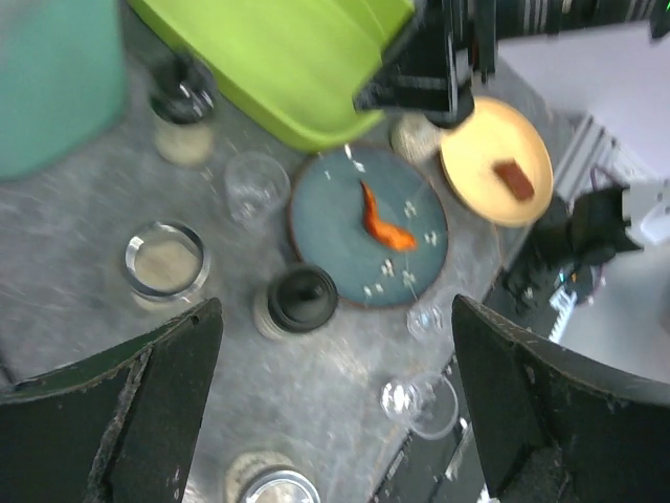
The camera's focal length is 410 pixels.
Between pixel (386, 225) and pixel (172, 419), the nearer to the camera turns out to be pixel (172, 419).
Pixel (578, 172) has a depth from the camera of 69.4 centimeters.
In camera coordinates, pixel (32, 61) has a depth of 29.3 centimeters.
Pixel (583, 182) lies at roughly 69.2 centimeters from the camera.
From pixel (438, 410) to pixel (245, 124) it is 42.1 centimeters.
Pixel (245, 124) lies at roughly 50.5 centimeters from the camera.
